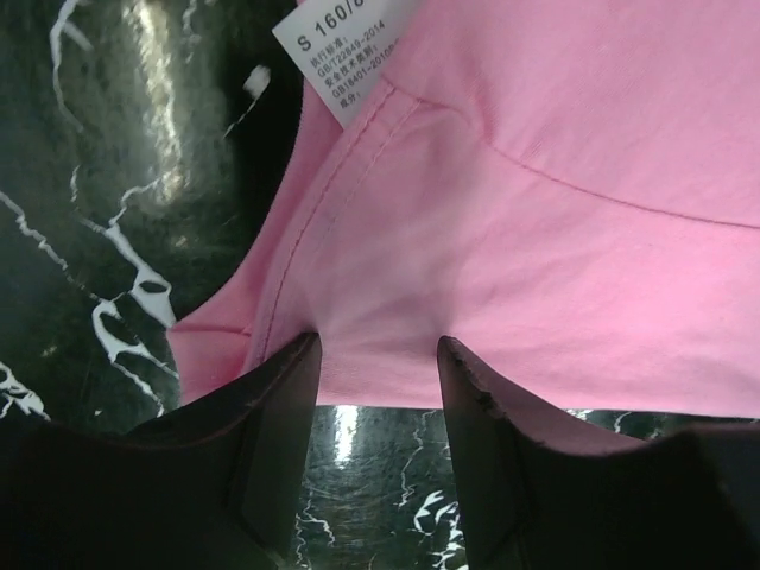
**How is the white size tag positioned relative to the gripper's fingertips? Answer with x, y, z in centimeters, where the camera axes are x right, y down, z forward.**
(-0.8, -7.5, -4.5)

